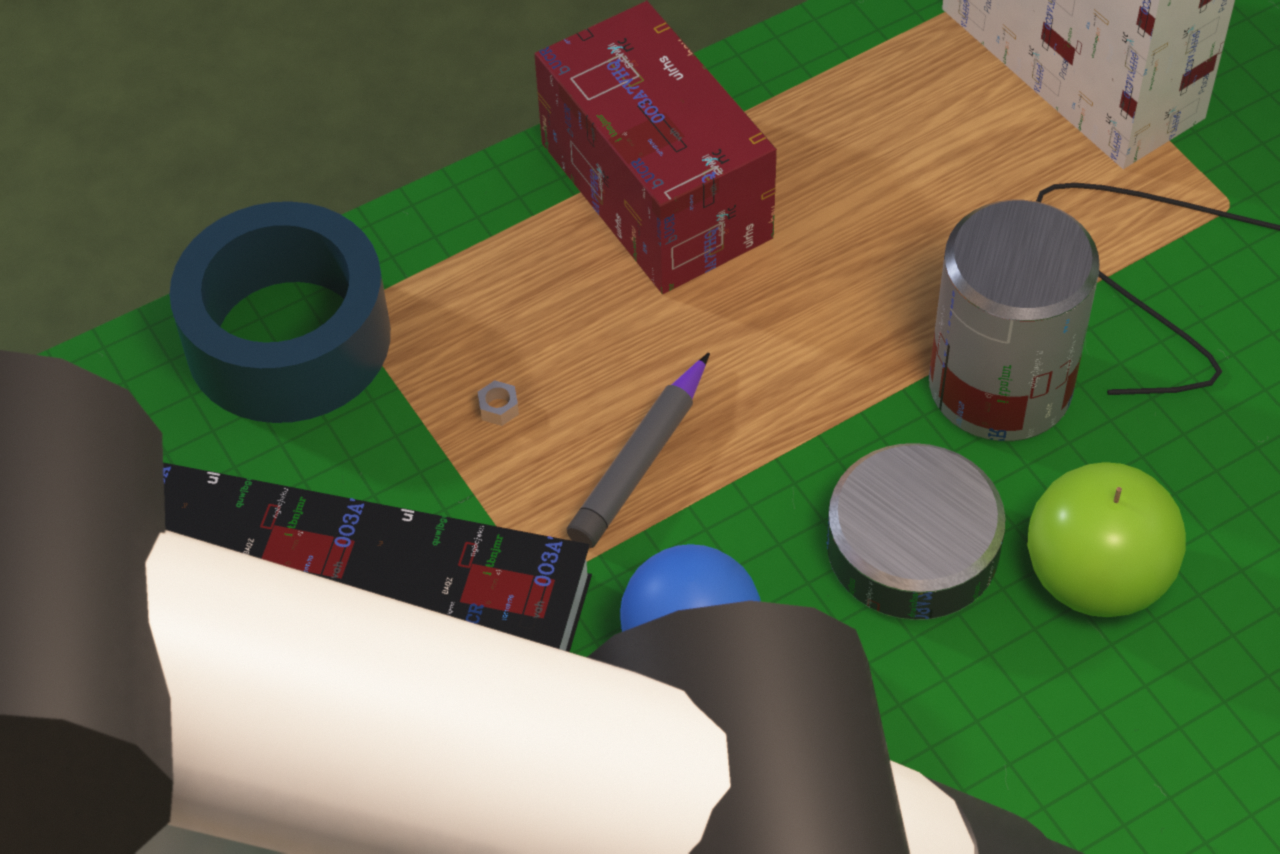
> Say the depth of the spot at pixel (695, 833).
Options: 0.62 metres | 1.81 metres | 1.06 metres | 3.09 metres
0.62 metres
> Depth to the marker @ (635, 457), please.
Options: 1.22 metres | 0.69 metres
1.22 metres
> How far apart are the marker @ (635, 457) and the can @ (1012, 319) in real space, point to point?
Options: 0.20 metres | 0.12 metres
0.20 metres
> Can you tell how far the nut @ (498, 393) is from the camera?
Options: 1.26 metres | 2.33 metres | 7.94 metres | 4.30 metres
1.26 metres
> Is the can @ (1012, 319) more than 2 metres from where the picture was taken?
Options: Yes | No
No
